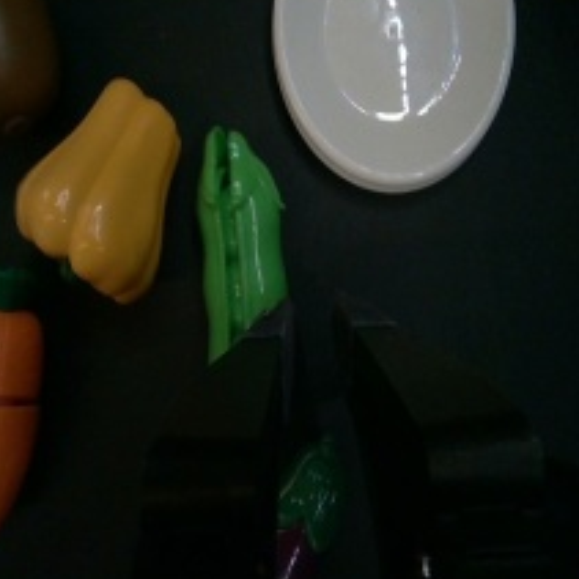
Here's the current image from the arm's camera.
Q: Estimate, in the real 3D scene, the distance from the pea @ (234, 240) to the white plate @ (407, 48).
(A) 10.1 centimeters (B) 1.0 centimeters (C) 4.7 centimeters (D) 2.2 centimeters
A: A
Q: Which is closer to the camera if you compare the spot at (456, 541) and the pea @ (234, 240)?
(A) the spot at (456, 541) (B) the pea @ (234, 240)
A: A
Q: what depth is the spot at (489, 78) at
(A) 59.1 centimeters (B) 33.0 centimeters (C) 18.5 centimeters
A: C
